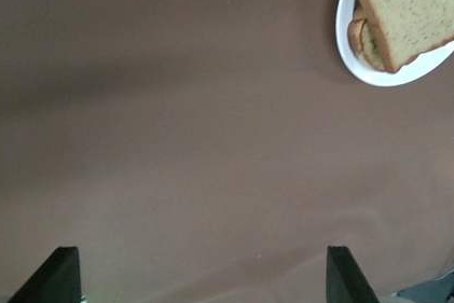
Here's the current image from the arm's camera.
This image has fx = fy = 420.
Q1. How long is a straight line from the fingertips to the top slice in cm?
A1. 41.7 cm.

